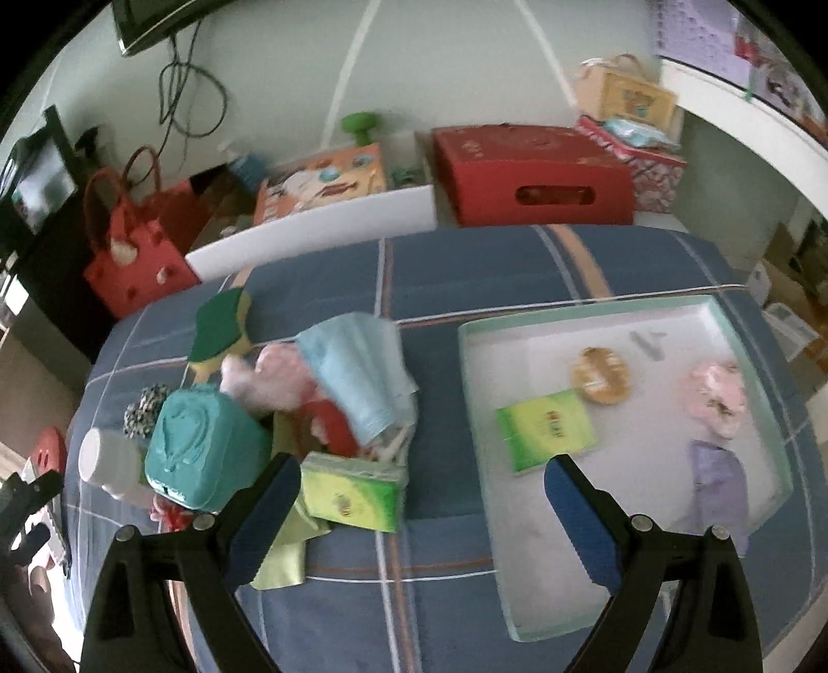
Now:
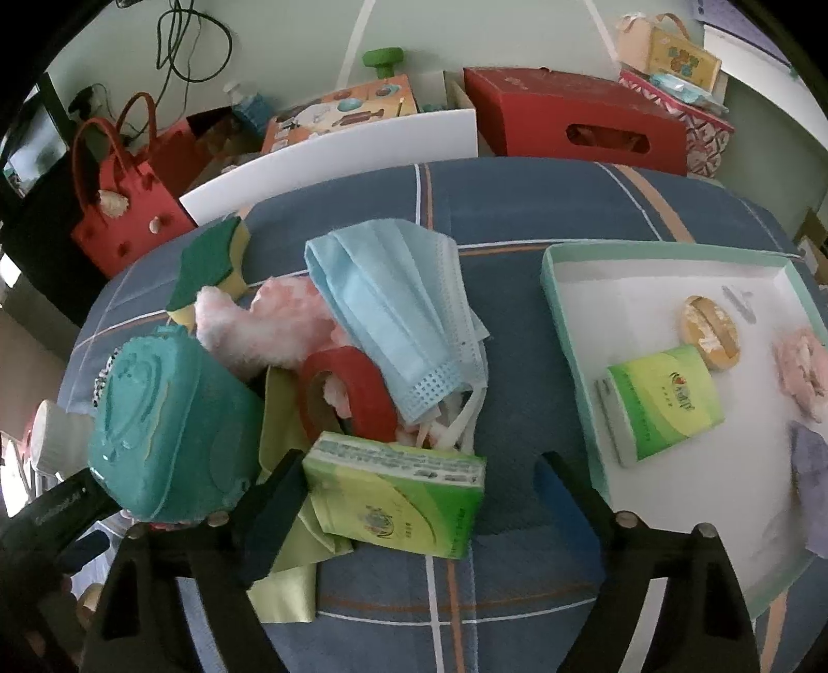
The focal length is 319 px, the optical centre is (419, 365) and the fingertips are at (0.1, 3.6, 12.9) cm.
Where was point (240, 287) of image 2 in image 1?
[247, 347]
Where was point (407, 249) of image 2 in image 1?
[362, 338]
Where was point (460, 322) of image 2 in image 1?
[397, 382]
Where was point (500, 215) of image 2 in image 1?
[441, 290]
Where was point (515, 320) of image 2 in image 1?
[444, 373]
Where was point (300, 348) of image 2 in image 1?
[296, 399]
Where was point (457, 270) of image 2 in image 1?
[396, 348]
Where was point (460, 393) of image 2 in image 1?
[395, 428]
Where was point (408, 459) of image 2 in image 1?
[358, 465]
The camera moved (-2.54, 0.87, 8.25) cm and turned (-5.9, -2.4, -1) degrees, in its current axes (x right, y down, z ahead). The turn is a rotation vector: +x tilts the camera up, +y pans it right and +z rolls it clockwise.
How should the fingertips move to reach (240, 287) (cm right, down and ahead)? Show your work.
Same point in image 1: (247, 347)
Lens distortion: too large to triangulate
Depth by eye ≈ 21.3 cm
Right of the camera ≈ -13.8 cm
Down from the camera ≈ -6.0 cm
From the fingertips = (right, down, depth) - fingertips = (-13.8, -6.0, 21.3) - (0.1, 3.6, 12.9) = (-13.9, -9.6, 8.4) cm
Between the fingers? no
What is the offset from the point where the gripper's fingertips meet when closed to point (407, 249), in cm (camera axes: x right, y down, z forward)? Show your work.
Same point in image 1: (362, 338)
Lens distortion: too large to triangulate
Depth by eye ≈ 13.6 cm
Right of the camera ≈ -0.5 cm
Down from the camera ≈ -5.2 cm
From the fingertips = (right, down, depth) - fingertips = (-0.5, -5.2, 13.6) - (0.1, 3.6, 12.9) = (-0.6, -8.8, 0.7) cm
Between the fingers? no
